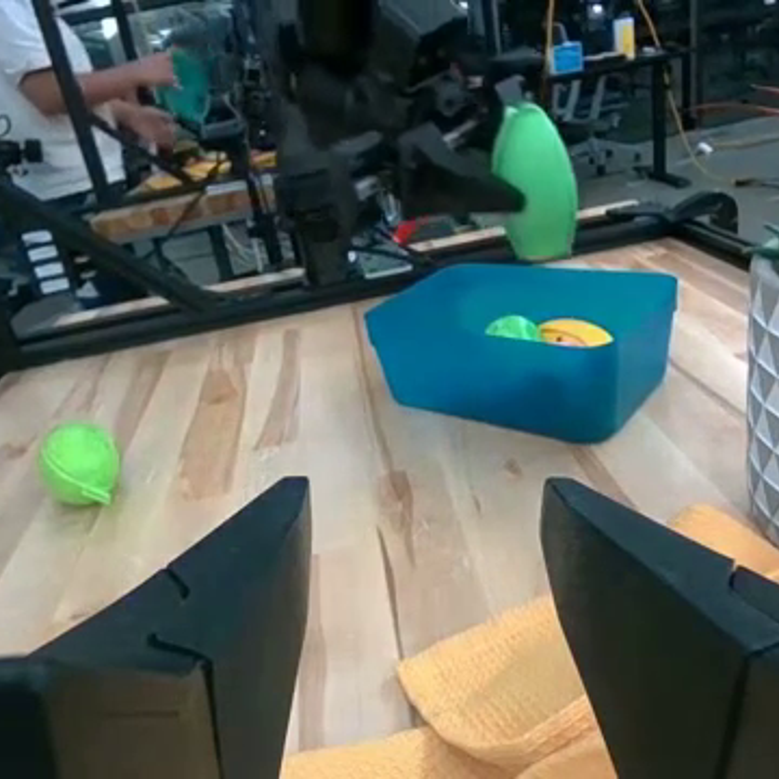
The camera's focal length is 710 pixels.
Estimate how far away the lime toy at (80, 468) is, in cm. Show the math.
Physical size ≈ 5.3 cm
Edge pixels: (80, 425), (80, 505)
Apparent size = 505 - 425 = 80 px
Distance from the camera = focal length * physical size / apparent size = 710 * 5.3 / 80 = 47.0 cm
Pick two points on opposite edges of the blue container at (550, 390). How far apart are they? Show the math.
Physical size ≈ 19.2 cm
Edge pixels: (376, 346), (668, 360)
Apparent size = sqrt((668 - 376)^2 + (360 - 346)^2) = 292 px
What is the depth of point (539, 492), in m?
0.39
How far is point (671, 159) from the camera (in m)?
4.80
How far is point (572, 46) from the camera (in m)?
3.82
